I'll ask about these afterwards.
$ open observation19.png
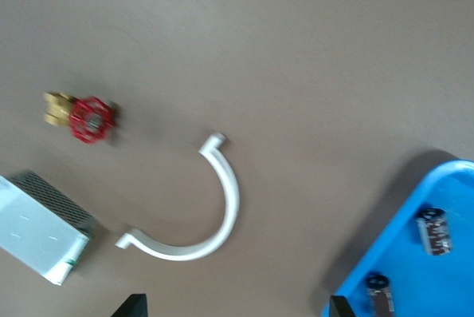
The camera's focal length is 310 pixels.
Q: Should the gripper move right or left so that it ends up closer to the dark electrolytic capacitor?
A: right
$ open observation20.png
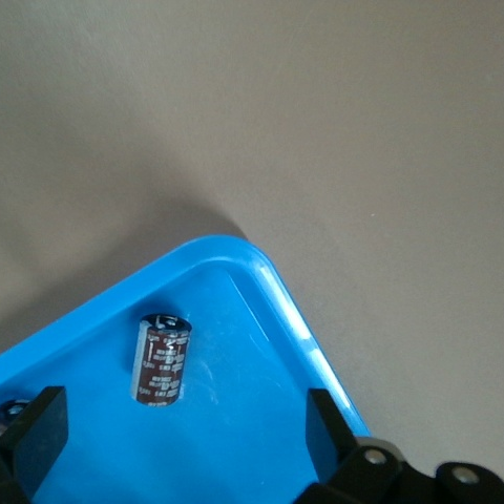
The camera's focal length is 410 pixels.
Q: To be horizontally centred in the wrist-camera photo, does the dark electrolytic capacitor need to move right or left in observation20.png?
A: right
